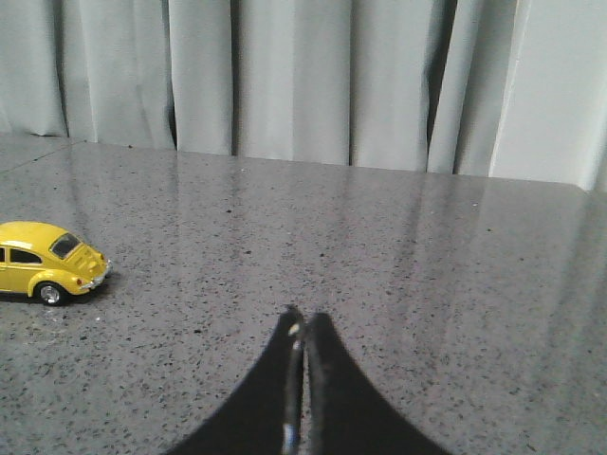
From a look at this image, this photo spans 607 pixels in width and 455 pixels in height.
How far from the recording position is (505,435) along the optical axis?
0.722 ft

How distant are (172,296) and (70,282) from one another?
0.062 metres

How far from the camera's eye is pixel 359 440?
0.064m

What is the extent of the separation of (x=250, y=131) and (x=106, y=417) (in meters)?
0.480

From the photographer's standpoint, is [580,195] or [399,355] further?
[580,195]

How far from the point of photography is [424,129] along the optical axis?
0.612 meters

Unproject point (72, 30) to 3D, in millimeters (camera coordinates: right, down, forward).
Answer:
(-312, -248, 623)

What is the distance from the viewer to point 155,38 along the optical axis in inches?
23.01

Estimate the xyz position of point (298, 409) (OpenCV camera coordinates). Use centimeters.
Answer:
(-0.2, 3.5, 8.4)

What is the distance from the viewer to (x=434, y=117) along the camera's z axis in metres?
0.609

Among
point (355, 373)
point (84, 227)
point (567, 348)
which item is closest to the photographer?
point (355, 373)

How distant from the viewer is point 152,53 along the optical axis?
0.590 metres

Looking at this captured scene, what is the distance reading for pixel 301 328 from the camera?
10.5cm

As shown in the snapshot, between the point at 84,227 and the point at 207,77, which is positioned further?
the point at 207,77

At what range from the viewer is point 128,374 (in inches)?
9.52

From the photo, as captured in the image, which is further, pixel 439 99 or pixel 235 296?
pixel 439 99

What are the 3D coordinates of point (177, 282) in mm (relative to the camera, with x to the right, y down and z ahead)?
(-91, 46, 328)

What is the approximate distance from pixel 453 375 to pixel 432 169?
0.414 m

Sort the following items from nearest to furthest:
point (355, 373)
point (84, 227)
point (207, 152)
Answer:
point (355, 373) → point (84, 227) → point (207, 152)

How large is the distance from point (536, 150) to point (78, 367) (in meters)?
0.576

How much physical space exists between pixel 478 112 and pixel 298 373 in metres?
0.586

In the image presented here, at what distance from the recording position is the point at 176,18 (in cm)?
57.1

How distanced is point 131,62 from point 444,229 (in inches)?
17.15
